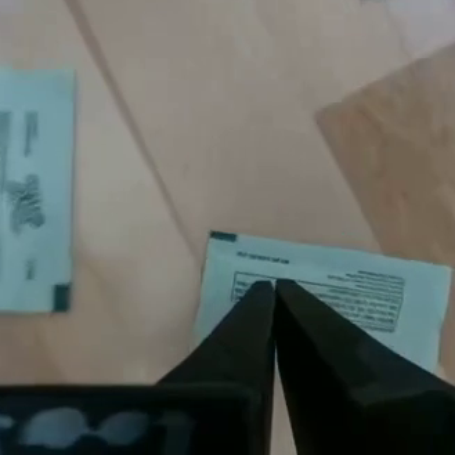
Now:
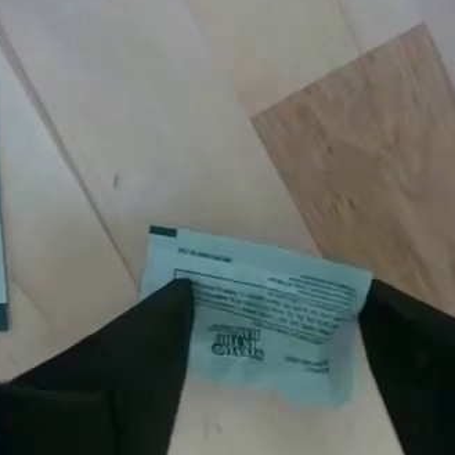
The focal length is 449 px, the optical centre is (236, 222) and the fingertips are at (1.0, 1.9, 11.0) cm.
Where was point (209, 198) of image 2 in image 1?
[273, 189]
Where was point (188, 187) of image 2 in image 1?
[254, 178]
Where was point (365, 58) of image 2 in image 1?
[414, 65]
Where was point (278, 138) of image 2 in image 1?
[338, 133]
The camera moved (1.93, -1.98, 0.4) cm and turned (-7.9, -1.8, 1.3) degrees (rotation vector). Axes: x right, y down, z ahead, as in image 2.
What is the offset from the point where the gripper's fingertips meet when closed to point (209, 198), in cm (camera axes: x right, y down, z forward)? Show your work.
Match in image 1: (273, 189)
Lens distortion: small
With the camera's turn undone = (273, 189) rotated by (7.9, 1.8, -1.3) degrees = (287, 124)
Shift in x = 287 - 209 = 78 px
Pixels from centre = 287 - 236 = 51 px
Depth = (focal length * move right - pixels from centre * move ahead) / shift = (449 * 1.93 - 51 * 0.4) / 78 = (866.57 - 20.4) / 78 = 846.17 / 78 = 10.8 cm
Right of the camera = (x - centre x) * depth / focal length = (209 - 236) * 10.8 / 449 = -0.6 cm
Down from the camera = (y - centre y) * depth / focal length = (198 - 222) * 10.8 / 449 = -0.6 cm
From the fingertips = (right, down, depth) - fingertips = (-0.6, -0.6, 10.8) - (1.0, 1.9, 11.0) = (-1.6, -2.5, -0.2) cm
Between the fingers? no
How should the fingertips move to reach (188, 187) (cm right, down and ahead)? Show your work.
Match in image 1: (254, 178)
Lens distortion: small
With the camera's turn undone = (254, 178) rotated by (7.9, 1.8, -1.3) degrees = (267, 114)
Shift in x = 267 - 188 = 79 px
Pixels from centre = 267 - 236 = 31 px
Depth = (focal length * move right - pixels from centre * move ahead) / shift = (449 * 1.93 - 31 * 0.4) / 79 = (866.57 - 12.4) / 79 = 854.17 / 79 = 10.8 cm
Right of the camera = (x - centre x) * depth / focal length = (188 - 236) * 10.8 / 449 = -1.2 cm
Down from the camera = (y - centre y) * depth / focal length = (187 - 222) * 10.8 / 449 = -0.8 cm
From the fingertips = (right, down, depth) - fingertips = (-1.2, -0.8, 10.8) - (1.0, 1.9, 11.0) = (-2.2, -2.7, -0.2) cm
Between the fingers? no
